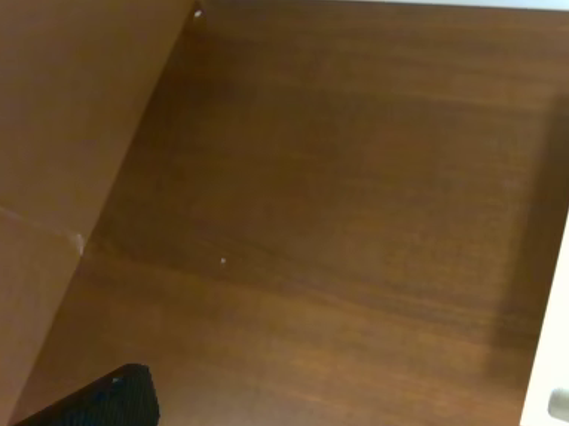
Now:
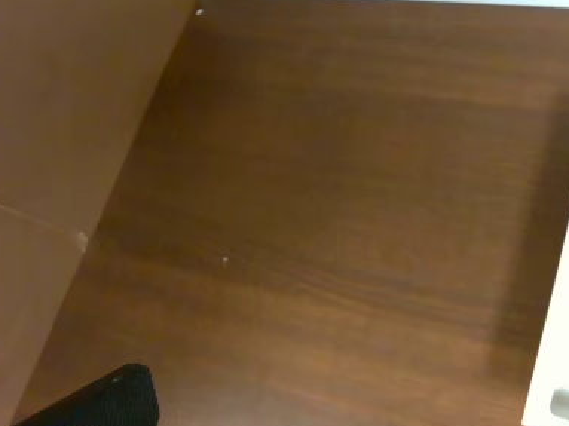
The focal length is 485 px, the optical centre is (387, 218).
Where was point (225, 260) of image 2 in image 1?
[222, 262]
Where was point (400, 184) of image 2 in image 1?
[397, 186]
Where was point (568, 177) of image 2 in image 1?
[565, 178]
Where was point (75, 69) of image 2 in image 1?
[72, 70]
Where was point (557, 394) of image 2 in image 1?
[555, 395]
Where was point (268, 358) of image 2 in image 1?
[265, 360]
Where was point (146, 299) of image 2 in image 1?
[143, 300]
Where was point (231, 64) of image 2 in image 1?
[228, 66]
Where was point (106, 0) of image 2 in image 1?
[104, 2]
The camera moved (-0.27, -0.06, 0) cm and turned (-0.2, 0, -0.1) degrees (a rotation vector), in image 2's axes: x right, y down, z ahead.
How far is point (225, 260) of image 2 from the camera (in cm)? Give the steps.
In image 1: (222, 262)
Lens distortion: small
With the camera's turn undone = (222, 262) rotated by (0.2, 0, 0.1) degrees = (222, 260)
Shift in x = 222 - 225 = -3 px, too small to triangulate
Estimated depth ≈ 58.2 cm
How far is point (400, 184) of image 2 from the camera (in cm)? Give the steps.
In image 1: (397, 186)
Lens distortion: small
With the camera's turn undone = (397, 186) rotated by (0.2, 0, 0.1) degrees = (397, 184)
Shift in x = 397 - 400 = -3 px, too small to triangulate
Estimated depth ≈ 56.9 cm
